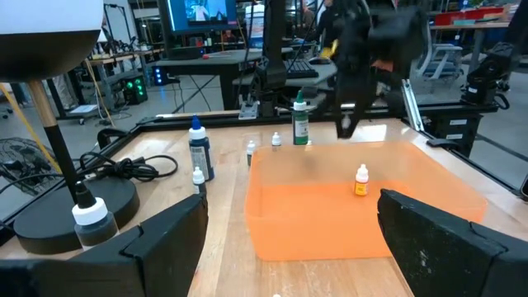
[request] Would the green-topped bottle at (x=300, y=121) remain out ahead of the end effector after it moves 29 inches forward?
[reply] No
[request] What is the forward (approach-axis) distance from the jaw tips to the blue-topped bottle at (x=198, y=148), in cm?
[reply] 32.6 centimeters
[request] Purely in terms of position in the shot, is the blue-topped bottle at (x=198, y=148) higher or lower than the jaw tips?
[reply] Higher
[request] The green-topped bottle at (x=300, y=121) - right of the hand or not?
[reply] Yes
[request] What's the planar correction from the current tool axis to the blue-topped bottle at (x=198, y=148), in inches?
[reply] Left: 4.9 inches, down: 3.7 inches
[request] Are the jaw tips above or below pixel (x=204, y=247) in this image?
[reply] Above
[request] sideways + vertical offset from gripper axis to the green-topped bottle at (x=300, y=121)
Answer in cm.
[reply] Right: 5.6 centimeters, down: 7.1 centimeters
